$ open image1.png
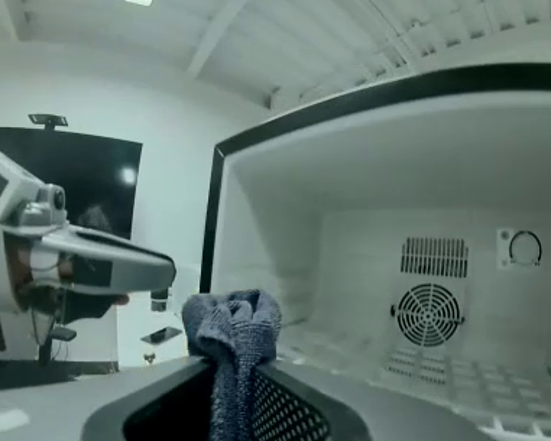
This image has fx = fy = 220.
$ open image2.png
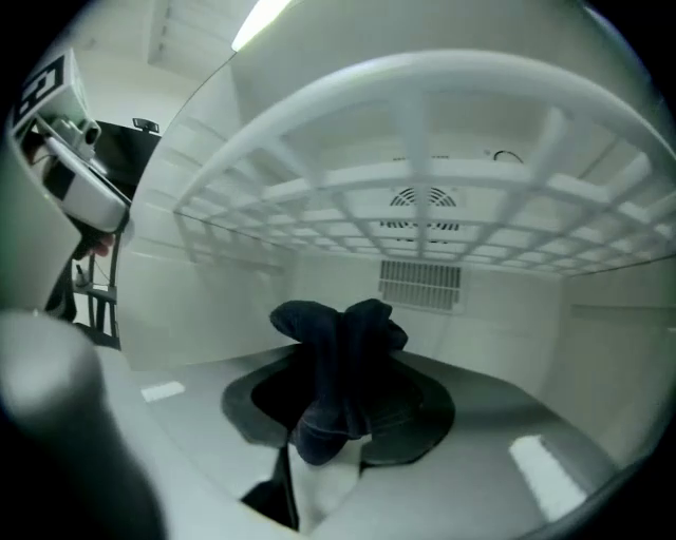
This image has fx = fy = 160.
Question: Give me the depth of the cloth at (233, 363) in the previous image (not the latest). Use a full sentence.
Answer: The cloth at (233, 363) in the previous image (not the latest) lies at roughly 83mm from the camera.

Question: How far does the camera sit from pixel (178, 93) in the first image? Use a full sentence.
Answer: Measured from the camera, pixel (178, 93) in the first image is 1757mm away.

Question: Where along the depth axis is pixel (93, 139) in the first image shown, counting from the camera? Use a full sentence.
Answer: In camera coordinates, pixel (93, 139) in the first image shown has a depth of 1012mm.

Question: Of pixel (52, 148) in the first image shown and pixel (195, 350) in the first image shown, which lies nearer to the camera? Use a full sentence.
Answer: Comparing how far pixel (52, 148) in the first image shown and pixel (195, 350) in the first image shown are from the camera, the nearer is pixel (195, 350) in the first image shown.

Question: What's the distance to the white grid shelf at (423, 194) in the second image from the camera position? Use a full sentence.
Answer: The scene depth at the white grid shelf at (423, 194) in the second image is 53mm.

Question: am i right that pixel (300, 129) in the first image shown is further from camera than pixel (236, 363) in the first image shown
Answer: yes

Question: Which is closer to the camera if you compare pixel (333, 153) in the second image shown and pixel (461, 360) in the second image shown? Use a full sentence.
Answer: Of pixel (333, 153) in the second image shown and pixel (461, 360) in the second image shown, the lower depth value goes to pixel (461, 360) in the second image shown.

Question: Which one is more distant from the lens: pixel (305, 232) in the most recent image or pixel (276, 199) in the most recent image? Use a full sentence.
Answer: Out of pixel (305, 232) in the most recent image and pixel (276, 199) in the most recent image, the one further from the camera is pixel (305, 232) in the most recent image.

